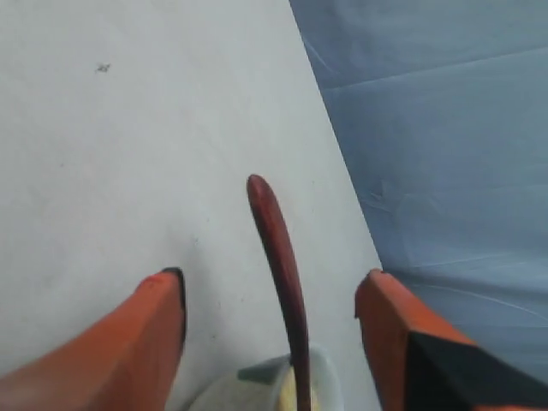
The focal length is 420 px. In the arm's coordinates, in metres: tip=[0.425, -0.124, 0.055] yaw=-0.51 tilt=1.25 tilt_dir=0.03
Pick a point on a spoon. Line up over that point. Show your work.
Spoon: pixel (269, 222)
Where the gripper would land: (95, 290)
Error right in the picture ≈ 0.013 m
Error up in the picture ≈ 0.022 m
Picture right, in the arm's axes = (cos(yaw), sin(yaw)) = (cos(-0.51), sin(-0.51)) = (0.873, -0.488)
Picture up, in the arm's axes = (-sin(yaw), cos(yaw)) = (0.488, 0.873)
Move = error right · picture right + error up · picture up = 0.013 · (0.873, -0.488) + 0.022 · (0.488, 0.873) = (0.022, 0.013) m
Goal = tip + move = (0.425, -0.124) + (0.022, 0.013) = (0.447, -0.111) m
Length of the move = √(0.022² + 0.013²) = 0.026 m
Lined up already (within 0.02 m)? 0.026 ≥ 0.02, so no
